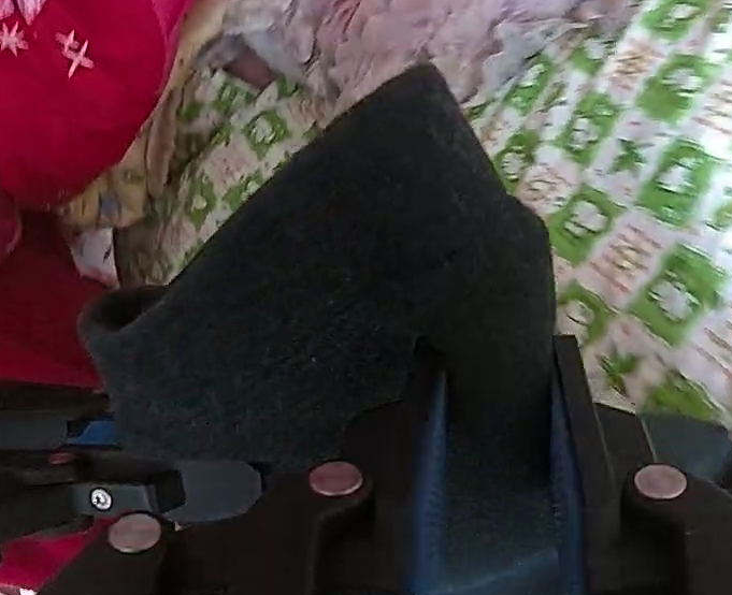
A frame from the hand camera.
How far into the scene is the spot at x=574, y=64, counting from the camera? Measure in cm. No need to be exact.
Answer: Approx. 40 centimetres.
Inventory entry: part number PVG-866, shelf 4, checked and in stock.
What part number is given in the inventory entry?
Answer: PVG-866
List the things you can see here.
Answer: Dark cloth, gripper jaws, green and white patterned fabric, red fabric, pale pink fabric
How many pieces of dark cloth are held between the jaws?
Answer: One
Can you tell me which is farther away, the spot at x=61, y=498 or the point at x=370, y=292?
Answer: The spot at x=61, y=498.
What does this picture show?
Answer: A gripper holds a piece of dark fabric above a patterned green and white cloth, with red fabric off to the left.
